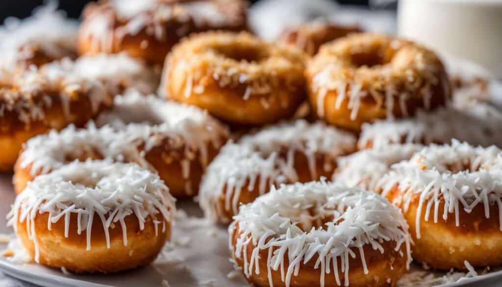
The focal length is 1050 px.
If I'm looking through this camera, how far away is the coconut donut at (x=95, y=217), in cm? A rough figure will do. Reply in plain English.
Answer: The depth is 51 cm.
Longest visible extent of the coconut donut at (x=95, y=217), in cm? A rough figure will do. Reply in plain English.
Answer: Looks like 8 cm.
